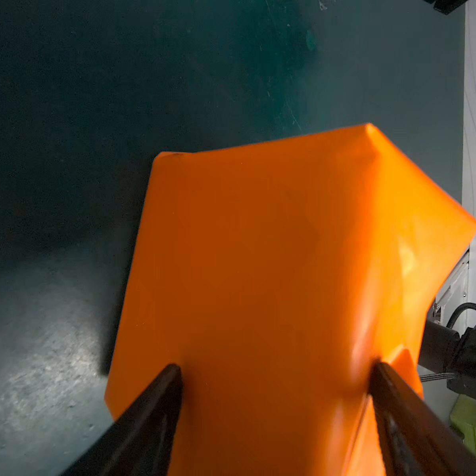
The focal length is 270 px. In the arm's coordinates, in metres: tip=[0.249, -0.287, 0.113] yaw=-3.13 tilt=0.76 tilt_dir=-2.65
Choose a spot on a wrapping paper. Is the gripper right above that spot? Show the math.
Wrapping paper: pixel (269, 267)
Going straight down, the gripper lands at: (276, 382)
Offset right in the picture ≈ -0.005 m
Offset up in the picture ≈ 0.041 m
Picture right, in the arm's axes = (cos(yaw), sin(yaw)) = (cos(-3.13), sin(-3.13)) = (-1.000, -0.012)
Picture up, in the arm's axes = (-sin(yaw), cos(yaw)) = (0.012, -1.000)
Move = offset right · picture right + offset up · picture up = -0.005 · (-1.000, -0.012) + 0.041 · (0.012, -1.000) = (0.005, -0.041) m
New position = tip + move = (0.249, -0.287) + (0.005, -0.041) = (0.254, -0.328) m
Length of the move = √(0.005² + (-0.041)²) = 0.041 m
Lined up (within 0.02 m)? 0.041 ≥ 0.02, so no
